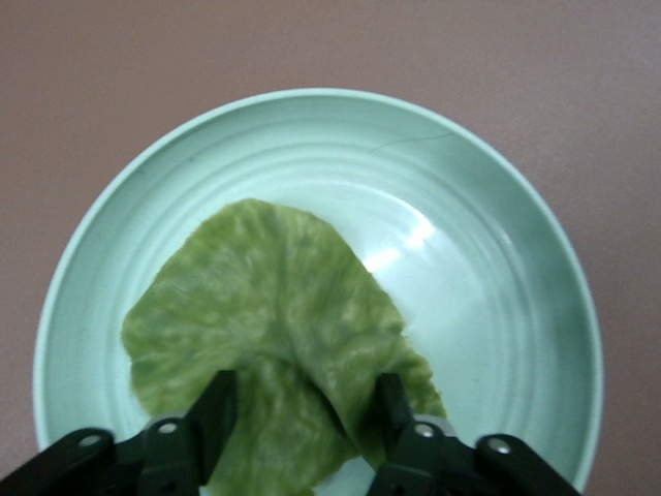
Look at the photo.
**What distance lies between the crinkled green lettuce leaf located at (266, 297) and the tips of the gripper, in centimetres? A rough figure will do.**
Roughly 5 centimetres

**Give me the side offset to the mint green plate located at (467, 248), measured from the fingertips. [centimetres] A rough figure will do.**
7 centimetres right

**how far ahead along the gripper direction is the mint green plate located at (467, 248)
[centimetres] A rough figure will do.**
Roughly 1 centimetre

